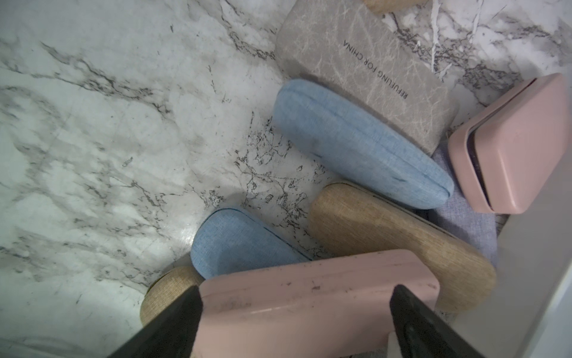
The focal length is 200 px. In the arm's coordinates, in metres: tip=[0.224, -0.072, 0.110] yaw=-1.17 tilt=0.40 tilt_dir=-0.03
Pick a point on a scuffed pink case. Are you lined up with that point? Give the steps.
Scuffed pink case: pixel (309, 313)
Spot straight below the gripper: (275, 234)
Gap right in the image ≈ 0.012 m
Gap up in the image ≈ -0.019 m
Image right, in the arm's axes = (cos(yaw), sin(yaw)) = (cos(-1.17), sin(-1.17)) = (0.390, -0.921)
Image up, in the arm's axes = (-sin(yaw), cos(yaw)) = (0.921, 0.390)
Move = gap right * image right + gap up * image up = 0.012 * (0.390, -0.921) + (-0.019) * (0.921, 0.390) = (-0.013, -0.018) m
Goal = tip + move = (0.224, -0.072) + (-0.013, -0.018) = (0.211, -0.090) m
Length of the move = sqrt((-0.013)^2 + (-0.018)^2) = 0.022 m
Lined up (within 0.02 m)? 0.022 >= 0.02, so no
